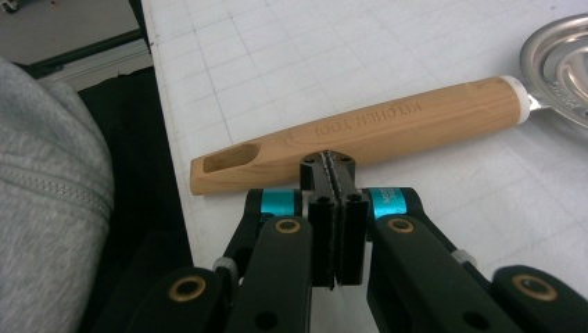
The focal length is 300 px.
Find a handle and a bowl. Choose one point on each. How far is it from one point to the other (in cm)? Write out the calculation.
Handle: pixel (387, 128), depth ≈ 10.1 cm
Bowl: pixel (563, 61), depth ≈ 12.1 cm
Offset in the image plane ≈ 8.3 cm
Depth offset = 12.1 - 10.1 = 2.0 cm
Distance = √(offset in the image plane² + depth offset²) = √(8.3² + 2.0²) = 8.5 cm
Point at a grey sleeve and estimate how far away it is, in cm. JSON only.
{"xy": [47, 181], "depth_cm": 17.6}
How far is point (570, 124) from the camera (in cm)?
11.3
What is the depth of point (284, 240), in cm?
6.4
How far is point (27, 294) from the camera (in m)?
0.16
